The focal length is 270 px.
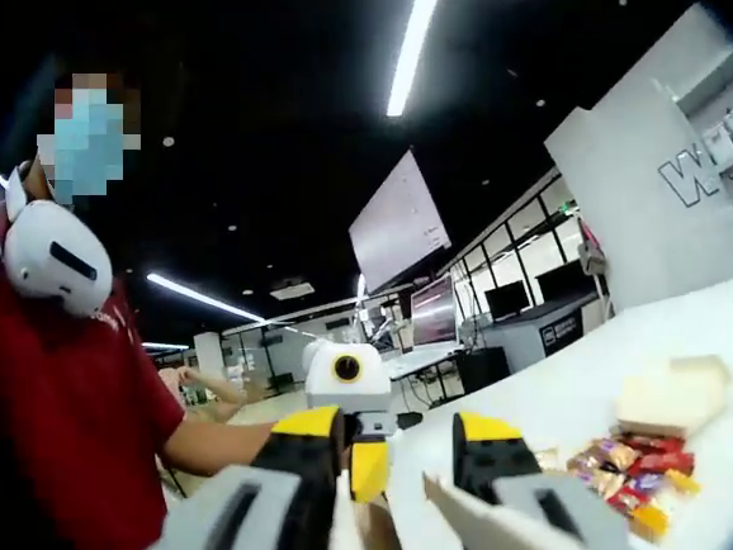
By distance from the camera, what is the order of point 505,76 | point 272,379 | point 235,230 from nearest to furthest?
point 505,76, point 235,230, point 272,379

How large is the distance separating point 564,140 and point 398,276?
2667 mm

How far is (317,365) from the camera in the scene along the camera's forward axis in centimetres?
22.6

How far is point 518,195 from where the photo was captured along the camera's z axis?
11.927ft

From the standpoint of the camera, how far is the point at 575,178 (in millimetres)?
2029

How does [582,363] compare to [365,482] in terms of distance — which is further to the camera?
[582,363]

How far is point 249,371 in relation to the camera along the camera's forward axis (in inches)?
193.46

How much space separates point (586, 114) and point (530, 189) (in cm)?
181.8

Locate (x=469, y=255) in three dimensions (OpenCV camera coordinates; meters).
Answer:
(2.159, -0.432, 5.299)

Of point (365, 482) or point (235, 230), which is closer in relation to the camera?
point (365, 482)

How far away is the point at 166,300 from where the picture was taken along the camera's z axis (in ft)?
13.241

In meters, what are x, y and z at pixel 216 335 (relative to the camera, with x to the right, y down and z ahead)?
(-3.460, 1.296, 5.276)

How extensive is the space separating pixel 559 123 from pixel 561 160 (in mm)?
474

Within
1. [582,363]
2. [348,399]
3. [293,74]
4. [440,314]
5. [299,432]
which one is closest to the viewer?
[299,432]

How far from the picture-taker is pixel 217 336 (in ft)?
17.293

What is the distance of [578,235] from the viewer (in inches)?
108.13

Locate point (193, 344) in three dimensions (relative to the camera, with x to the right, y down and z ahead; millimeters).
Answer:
(-4072, 1503, 5097)

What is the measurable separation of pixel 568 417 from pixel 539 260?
4.100 meters

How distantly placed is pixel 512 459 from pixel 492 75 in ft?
8.233

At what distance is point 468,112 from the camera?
201.9 centimetres

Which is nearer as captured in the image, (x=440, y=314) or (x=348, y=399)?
(x=348, y=399)

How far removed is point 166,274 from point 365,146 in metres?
3.580

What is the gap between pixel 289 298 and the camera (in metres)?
5.149
